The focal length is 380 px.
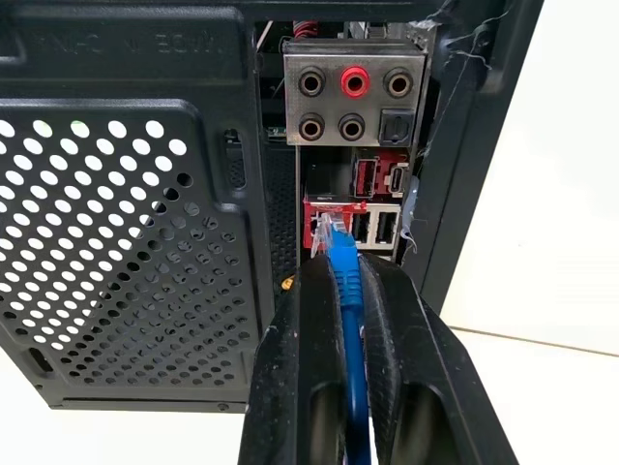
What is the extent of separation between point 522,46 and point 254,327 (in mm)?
144

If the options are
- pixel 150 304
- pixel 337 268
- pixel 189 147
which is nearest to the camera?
pixel 337 268

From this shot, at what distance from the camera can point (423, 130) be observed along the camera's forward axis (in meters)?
0.123

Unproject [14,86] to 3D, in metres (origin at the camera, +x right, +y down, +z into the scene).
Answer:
(-0.081, -0.041, 0.106)

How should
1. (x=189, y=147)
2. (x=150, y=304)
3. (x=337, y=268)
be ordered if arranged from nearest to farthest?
1. (x=337, y=268)
2. (x=189, y=147)
3. (x=150, y=304)

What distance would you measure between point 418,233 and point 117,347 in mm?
142

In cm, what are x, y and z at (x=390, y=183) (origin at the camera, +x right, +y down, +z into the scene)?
(2.9, -1.7, 13.0)

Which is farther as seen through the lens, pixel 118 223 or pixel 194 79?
pixel 118 223

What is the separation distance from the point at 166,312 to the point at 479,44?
14.9 cm

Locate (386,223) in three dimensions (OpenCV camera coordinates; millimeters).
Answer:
(30, -3, 139)

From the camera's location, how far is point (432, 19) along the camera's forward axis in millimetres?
99

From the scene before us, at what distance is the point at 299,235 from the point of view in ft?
0.470

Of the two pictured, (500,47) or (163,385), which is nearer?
(500,47)

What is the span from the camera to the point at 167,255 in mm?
145

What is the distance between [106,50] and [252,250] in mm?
78

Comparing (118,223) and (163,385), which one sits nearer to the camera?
(118,223)

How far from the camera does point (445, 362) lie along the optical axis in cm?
6.2

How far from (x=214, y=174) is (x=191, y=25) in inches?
1.73

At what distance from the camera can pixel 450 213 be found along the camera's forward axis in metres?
0.137

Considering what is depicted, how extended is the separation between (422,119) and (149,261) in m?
0.110

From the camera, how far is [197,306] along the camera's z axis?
165mm

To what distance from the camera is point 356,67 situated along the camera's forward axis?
0.107 metres

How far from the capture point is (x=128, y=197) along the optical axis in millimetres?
128
